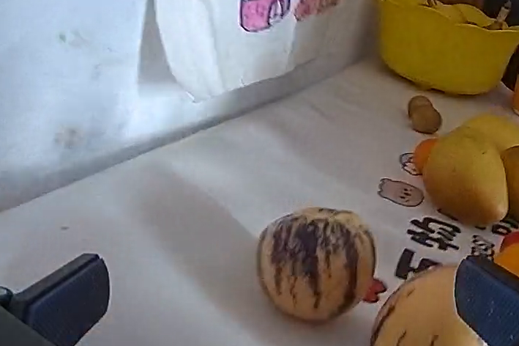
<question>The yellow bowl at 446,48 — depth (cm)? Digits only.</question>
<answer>59.6</answer>
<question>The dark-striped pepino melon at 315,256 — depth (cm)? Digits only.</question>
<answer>19.6</answer>
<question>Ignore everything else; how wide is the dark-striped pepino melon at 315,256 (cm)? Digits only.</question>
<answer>4.6</answer>
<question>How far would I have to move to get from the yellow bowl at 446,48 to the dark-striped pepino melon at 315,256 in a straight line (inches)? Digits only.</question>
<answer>18.0</answer>
